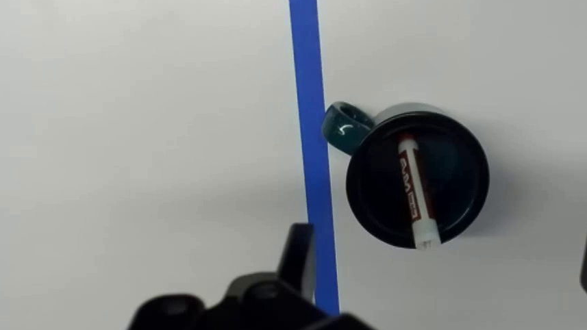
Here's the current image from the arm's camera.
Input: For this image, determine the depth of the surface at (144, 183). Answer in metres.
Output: 0.489
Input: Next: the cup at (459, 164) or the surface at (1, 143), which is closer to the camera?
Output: cup at (459, 164)
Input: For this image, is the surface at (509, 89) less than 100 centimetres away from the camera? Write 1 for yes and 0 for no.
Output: 1
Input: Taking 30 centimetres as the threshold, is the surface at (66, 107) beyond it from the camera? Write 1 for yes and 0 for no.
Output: 1
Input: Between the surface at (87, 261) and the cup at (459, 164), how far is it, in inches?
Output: 14.7
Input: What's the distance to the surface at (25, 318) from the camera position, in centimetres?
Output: 55.0
